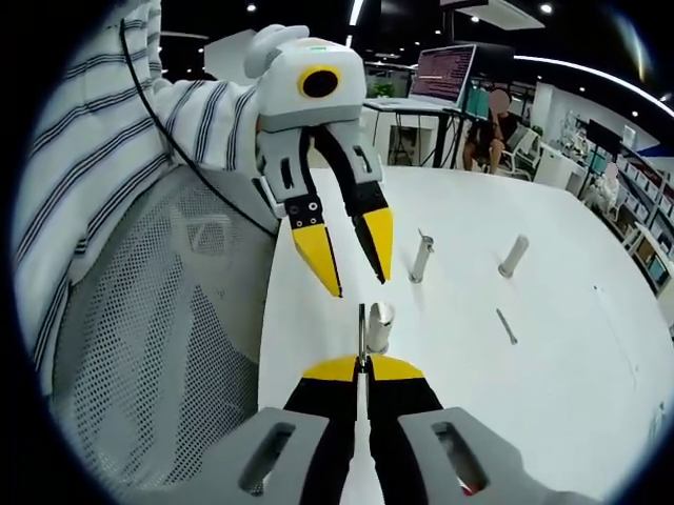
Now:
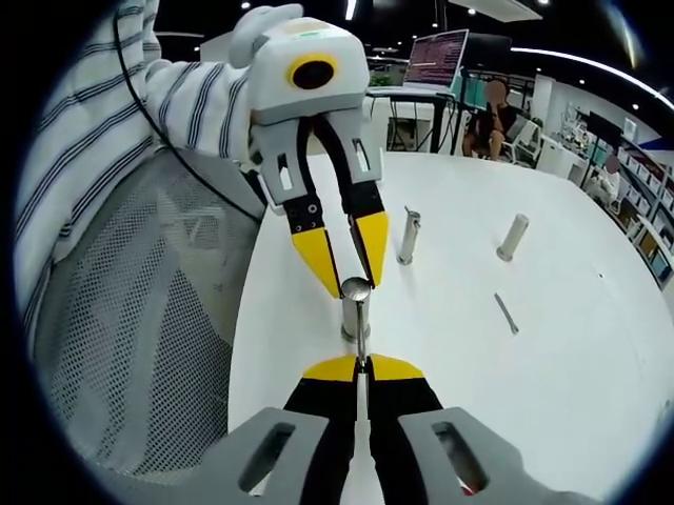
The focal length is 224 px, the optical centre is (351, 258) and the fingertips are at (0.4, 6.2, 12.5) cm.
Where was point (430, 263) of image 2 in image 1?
[438, 280]
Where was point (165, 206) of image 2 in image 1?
[185, 222]
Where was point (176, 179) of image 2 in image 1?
[196, 195]
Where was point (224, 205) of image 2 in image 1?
[242, 221]
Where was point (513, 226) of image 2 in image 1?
[514, 247]
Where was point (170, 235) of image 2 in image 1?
[190, 252]
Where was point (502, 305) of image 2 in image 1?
[503, 319]
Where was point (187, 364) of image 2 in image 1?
[208, 378]
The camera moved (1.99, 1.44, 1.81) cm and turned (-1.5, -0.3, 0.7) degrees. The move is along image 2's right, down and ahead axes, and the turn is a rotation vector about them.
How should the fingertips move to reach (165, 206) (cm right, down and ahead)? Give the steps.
In image 1: (185, 222)
Lens distortion: too large to triangulate
Estimated depth ≈ 17.6 cm
Right of the camera ≈ -20.2 cm
Down from the camera ≈ -5.6 cm
Offset = (right, down, depth) − fingertips = (-20.2, -5.6, 17.6) − (0.4, 6.2, 12.5) = (-20.6, -11.8, 5.1) cm
Is that point where the fingertips would close? no
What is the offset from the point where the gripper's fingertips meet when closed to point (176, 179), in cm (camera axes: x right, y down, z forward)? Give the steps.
In image 1: (196, 195)
Lens distortion: too large to triangulate
Estimated depth ≈ 19.0 cm
Right of the camera ≈ -20.5 cm
Down from the camera ≈ -9.2 cm
Offset = (right, down, depth) − fingertips = (-20.5, -9.2, 19.0) − (0.4, 6.2, 12.5) = (-20.9, -15.4, 6.5) cm
Is that point where the fingertips would close? no
